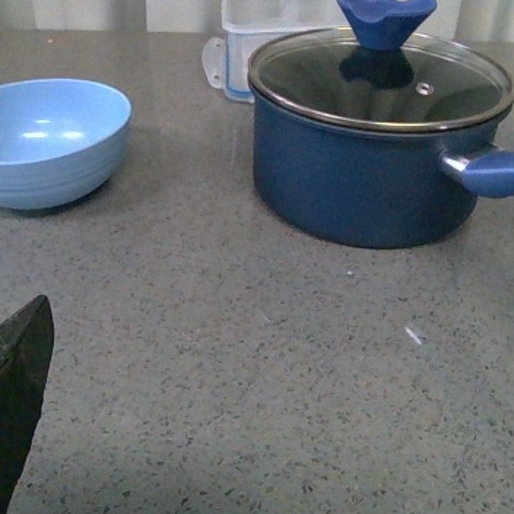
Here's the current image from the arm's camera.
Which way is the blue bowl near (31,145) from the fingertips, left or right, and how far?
16.5 centimeters left.

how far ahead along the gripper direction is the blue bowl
Approximately 33.1 centimeters.

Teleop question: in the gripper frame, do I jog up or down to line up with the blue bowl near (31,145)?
Down.

